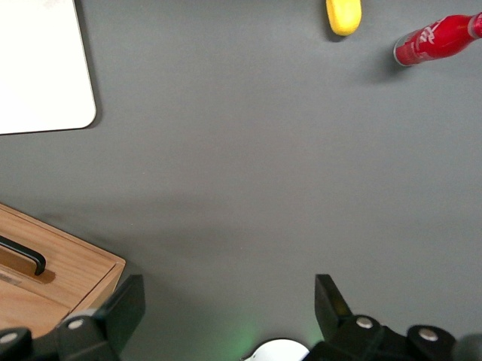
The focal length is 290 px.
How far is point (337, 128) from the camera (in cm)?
53.1
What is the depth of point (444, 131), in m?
0.530
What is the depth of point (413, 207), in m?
0.568
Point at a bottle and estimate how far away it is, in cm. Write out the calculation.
Position in the image: (442, 39)
Endpoints: (433, 24), (447, 56)
Apparent span = √((447 - 433)² + (56 - 24)²) = 35 px
Physical span ≈ 4.9 cm
Distance from the camera = focal length · physical span / apparent span = 290 · 4.9 / 35 = 40.6 cm
